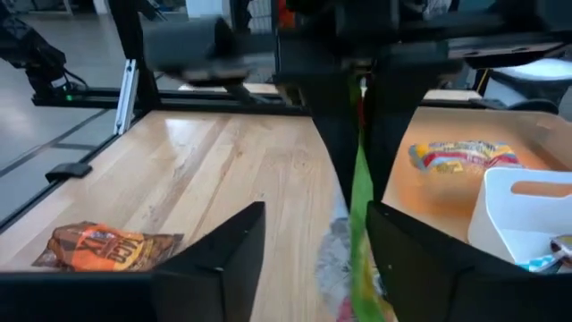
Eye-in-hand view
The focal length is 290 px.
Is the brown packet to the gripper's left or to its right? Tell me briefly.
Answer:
Left.
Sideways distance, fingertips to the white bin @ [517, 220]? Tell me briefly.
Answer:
Probably 24.7cm to the right.
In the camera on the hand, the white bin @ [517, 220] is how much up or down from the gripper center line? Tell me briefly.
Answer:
Just 11.9cm down.
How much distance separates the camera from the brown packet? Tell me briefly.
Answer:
Estimated at 28.9cm.
